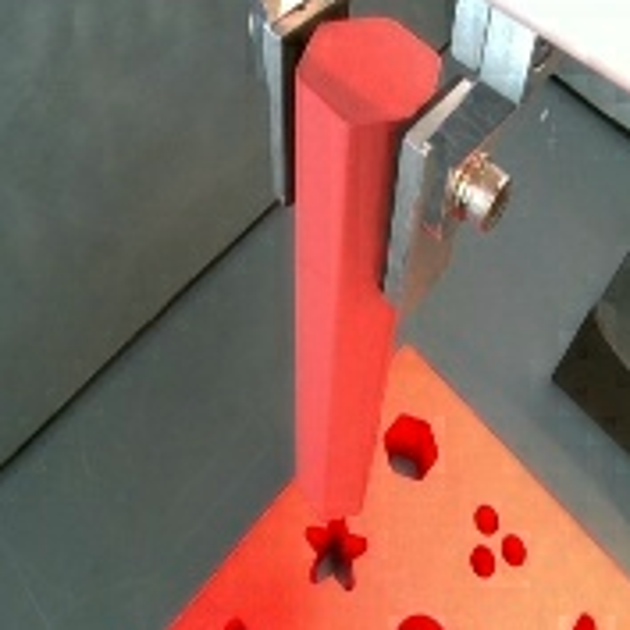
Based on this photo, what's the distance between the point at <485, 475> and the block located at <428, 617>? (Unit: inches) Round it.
Around 3 inches.
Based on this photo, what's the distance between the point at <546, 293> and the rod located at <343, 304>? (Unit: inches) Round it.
Around 14 inches.
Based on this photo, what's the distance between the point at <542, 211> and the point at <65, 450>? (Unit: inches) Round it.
Around 17 inches.
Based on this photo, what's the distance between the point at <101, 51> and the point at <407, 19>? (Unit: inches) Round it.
Around 12 inches.
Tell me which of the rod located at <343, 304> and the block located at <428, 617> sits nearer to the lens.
It looks like the rod is nearer.
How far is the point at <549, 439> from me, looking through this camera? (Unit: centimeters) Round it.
41 centimeters from the camera.
